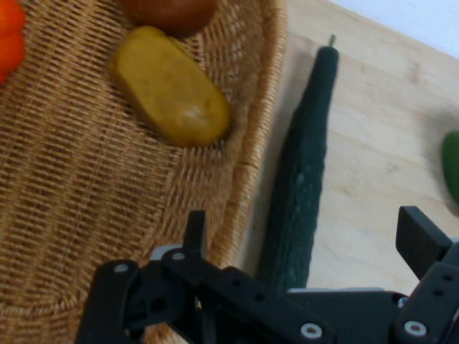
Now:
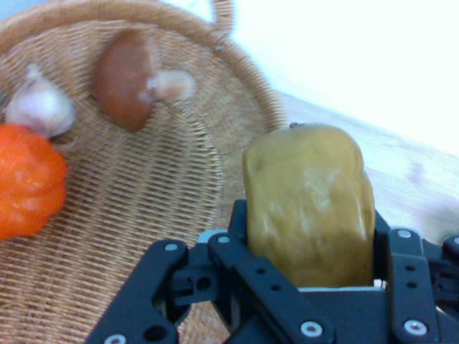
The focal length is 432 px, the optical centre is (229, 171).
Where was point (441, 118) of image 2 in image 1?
[441, 19]
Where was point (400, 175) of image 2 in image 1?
[398, 74]
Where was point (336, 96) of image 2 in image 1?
out of view
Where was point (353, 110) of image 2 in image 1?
[350, 3]
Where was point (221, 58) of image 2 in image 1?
out of view
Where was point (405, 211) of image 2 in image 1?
[402, 110]
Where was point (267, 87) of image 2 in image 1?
out of view
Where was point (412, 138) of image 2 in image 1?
[411, 37]
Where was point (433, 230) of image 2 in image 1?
[431, 132]
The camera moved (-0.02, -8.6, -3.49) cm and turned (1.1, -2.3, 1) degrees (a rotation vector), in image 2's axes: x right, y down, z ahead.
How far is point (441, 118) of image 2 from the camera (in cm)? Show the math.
Match in image 1: (441, 19)
Lens distortion: small
Without the rotation = (441, 19) rotated by (-1.1, 2.3, -1) degrees = (459, 21)
Shift in y = 21 - 118 = -97 px
Pixels from centre = 21 - 171 = -150 px
Depth = (focal length × move down - pixels from centre × move ahead) / shift = (432 × (-8.6) - (-150) × (-3.49)) / (-97) = (-3715.2 - 523.5) / (-97) = -4238.7 / (-97) = 43.7 cm
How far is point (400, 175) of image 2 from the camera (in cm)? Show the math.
Match in image 1: (398, 74)
Lens distortion: small
Without the rotation = (398, 74) rotated by (-1.1, 2.3, -1) degrees = (416, 78)
Shift in y = 78 - 175 = -97 px
Pixels from centre = 78 - 171 = -93 px
Depth = (focal length × move down - pixels from centre × move ahead) / shift = (432 × (-8.6) - (-93) × (-3.49)) / (-97) = (-3715.2 - 324.57) / (-97) = -4039.77 / (-97) = 41.6 cm
